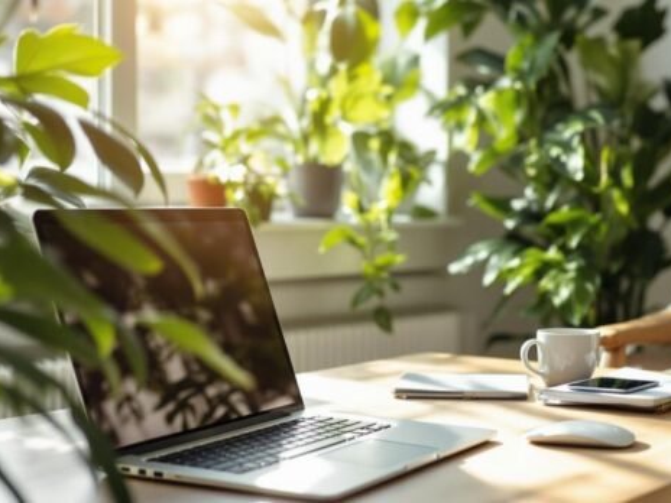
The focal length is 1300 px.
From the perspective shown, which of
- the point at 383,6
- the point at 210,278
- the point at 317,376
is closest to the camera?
the point at 210,278

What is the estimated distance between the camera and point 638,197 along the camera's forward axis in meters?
3.38

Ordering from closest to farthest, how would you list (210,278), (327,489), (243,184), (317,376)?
(327,489) < (210,278) < (317,376) < (243,184)

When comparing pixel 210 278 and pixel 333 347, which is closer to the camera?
pixel 210 278

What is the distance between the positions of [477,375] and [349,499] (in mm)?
779

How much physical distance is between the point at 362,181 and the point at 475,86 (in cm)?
42

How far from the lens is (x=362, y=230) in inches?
143

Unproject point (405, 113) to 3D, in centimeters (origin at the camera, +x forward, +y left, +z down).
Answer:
(397, -21, -42)

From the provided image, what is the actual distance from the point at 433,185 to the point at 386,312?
444 millimetres

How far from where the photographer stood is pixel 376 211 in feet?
11.6

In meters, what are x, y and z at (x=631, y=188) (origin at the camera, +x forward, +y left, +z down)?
(3.35, -0.76, -0.16)

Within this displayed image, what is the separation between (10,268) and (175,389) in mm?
752

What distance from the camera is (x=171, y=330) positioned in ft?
2.62

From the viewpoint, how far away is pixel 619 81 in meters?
3.46

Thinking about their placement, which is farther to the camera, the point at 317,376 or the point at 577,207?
the point at 577,207

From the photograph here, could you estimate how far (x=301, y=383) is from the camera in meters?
1.96

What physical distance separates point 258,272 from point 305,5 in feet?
6.58

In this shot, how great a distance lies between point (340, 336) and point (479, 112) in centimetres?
71

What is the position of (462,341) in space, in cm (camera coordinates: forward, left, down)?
(404, -39, 28)

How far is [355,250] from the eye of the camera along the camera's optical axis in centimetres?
368

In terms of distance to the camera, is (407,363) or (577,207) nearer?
(407,363)

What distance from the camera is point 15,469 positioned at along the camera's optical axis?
1364 millimetres

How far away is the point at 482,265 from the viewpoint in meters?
4.07
